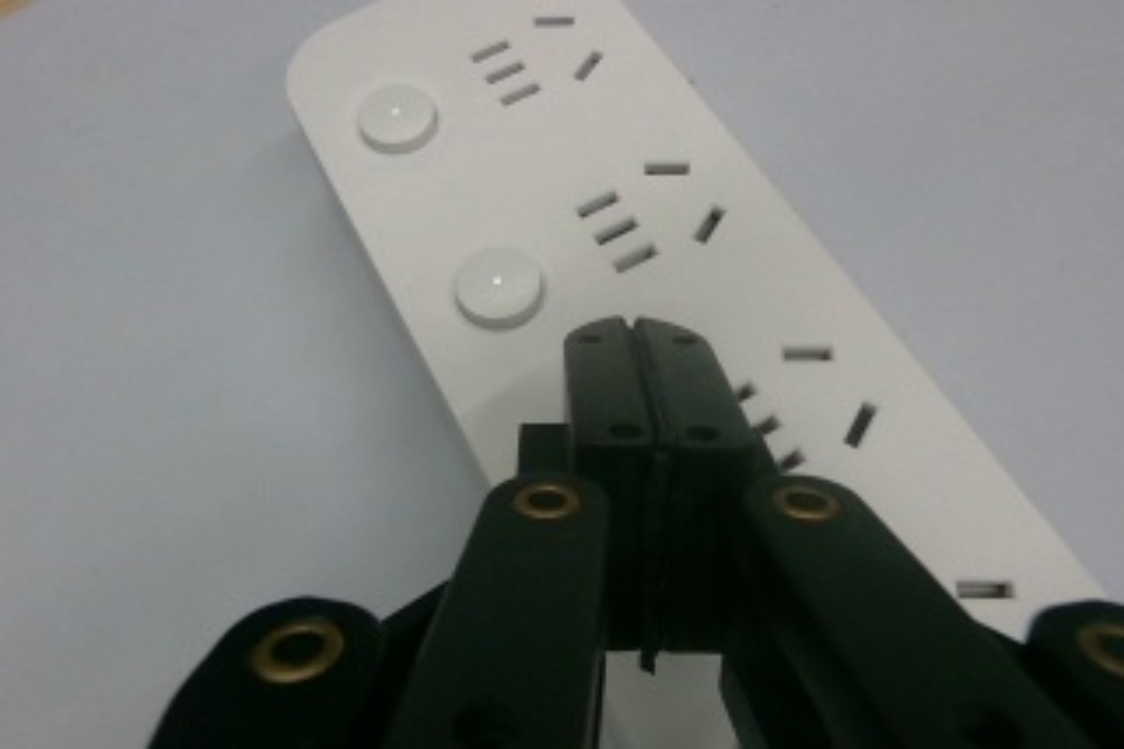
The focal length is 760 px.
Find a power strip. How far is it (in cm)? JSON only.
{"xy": [562, 201], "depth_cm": 13.4}
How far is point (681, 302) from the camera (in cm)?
12.5
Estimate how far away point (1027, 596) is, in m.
0.105
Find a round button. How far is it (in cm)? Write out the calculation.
Location: (498, 278)
Edge pixels: (456, 288), (540, 288)
Apparent size = 540 - 456 = 84 px
Physical size ≈ 1.4 cm
Distance = focal length * physical size / apparent size = 760 * 1.4 / 84 = 12.7 cm
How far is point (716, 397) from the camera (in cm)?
8.9
